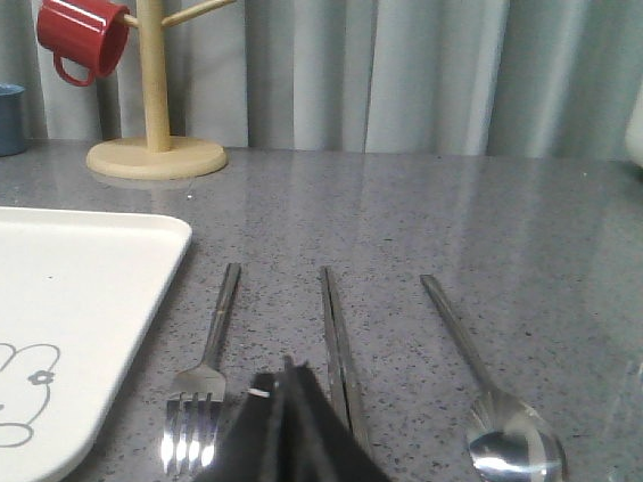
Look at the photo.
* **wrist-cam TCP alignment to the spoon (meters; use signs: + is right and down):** (0.091, 0.077)
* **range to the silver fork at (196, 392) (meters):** 0.240
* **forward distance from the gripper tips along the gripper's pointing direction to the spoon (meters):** 0.086
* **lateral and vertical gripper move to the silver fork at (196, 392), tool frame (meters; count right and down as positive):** (-0.038, 0.066)
